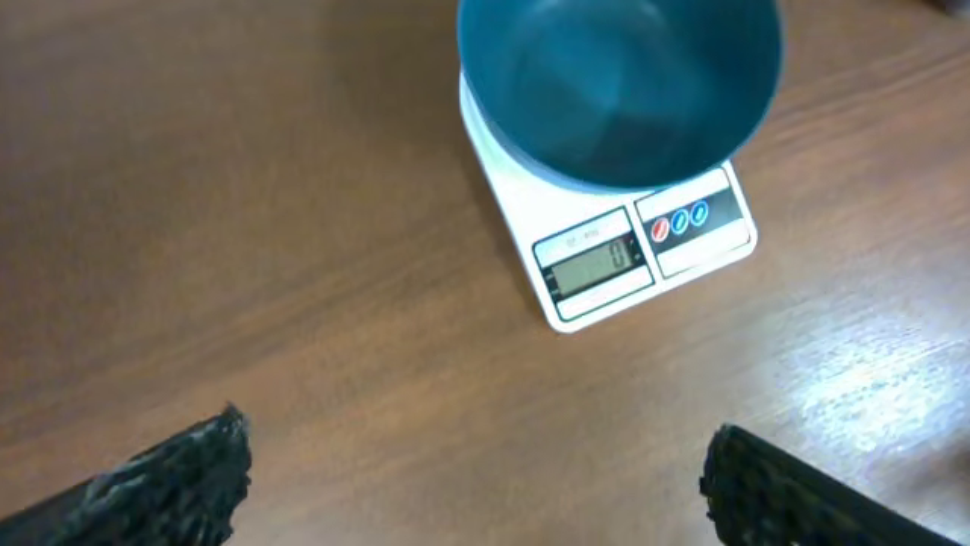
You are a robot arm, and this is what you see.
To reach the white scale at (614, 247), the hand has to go right.
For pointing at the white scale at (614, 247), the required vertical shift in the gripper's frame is down.
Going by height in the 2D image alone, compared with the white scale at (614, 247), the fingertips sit lower.
